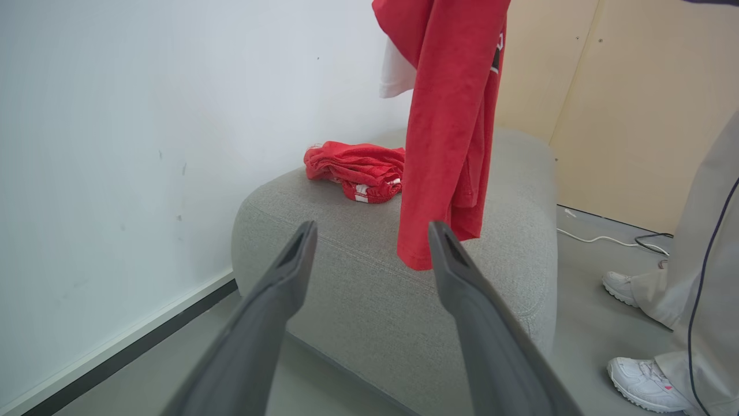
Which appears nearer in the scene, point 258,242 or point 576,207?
point 258,242

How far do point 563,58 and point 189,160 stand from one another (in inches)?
59.28

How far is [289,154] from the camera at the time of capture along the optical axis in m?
0.76

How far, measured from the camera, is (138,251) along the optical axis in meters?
0.51

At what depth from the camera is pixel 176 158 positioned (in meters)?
0.51

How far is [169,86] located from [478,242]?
1.876 feet

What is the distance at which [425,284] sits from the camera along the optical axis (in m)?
0.38

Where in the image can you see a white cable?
(606, 238)

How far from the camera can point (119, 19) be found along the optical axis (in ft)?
1.23

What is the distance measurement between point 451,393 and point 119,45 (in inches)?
27.31

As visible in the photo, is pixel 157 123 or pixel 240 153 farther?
pixel 240 153

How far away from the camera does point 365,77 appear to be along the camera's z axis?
0.94 meters

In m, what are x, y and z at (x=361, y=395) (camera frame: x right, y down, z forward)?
(-0.021, 0.346, 0.553)

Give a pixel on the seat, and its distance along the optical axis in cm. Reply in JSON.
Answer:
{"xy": [357, 300], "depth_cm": 41.7}

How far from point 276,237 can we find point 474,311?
0.43 meters

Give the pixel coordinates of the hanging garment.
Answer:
(451, 145)

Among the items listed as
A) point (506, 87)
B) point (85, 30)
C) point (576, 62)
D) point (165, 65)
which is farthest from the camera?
point (506, 87)

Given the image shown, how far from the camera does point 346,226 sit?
44.8 cm

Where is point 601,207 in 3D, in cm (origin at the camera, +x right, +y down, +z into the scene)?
(112.8, -7.0, 135.8)

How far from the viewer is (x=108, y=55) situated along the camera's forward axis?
0.38 m
